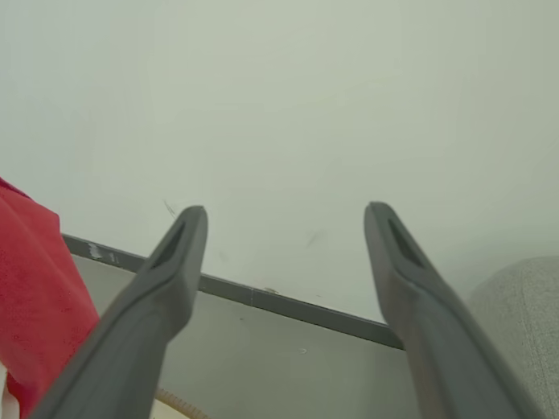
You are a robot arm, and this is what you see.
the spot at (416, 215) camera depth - 20.9 inches.
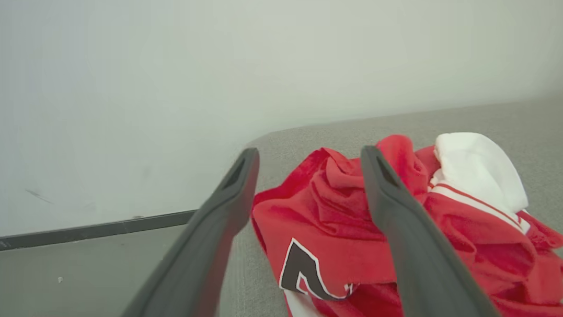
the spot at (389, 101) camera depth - 22.1 inches.
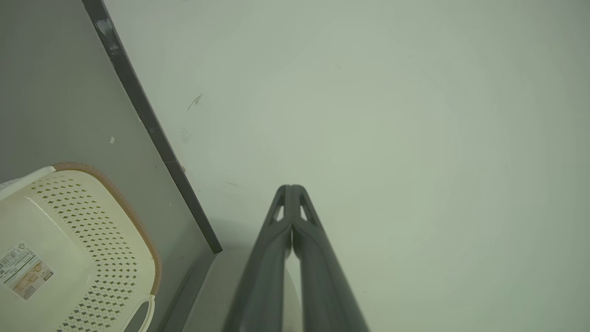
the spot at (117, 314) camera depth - 14.9 inches.
